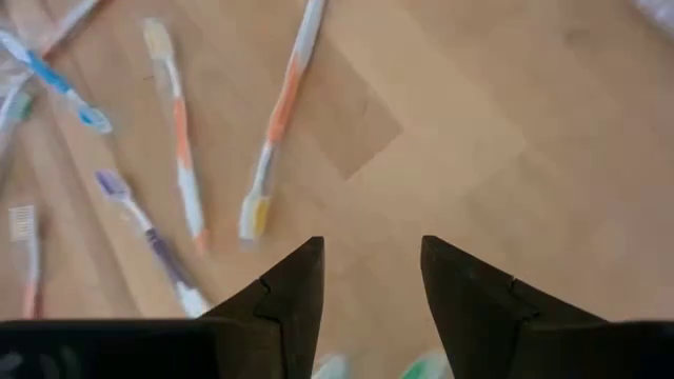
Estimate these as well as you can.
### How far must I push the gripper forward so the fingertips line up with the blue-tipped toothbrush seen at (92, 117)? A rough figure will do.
about 21 centimetres

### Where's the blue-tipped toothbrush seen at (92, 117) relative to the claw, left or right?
left

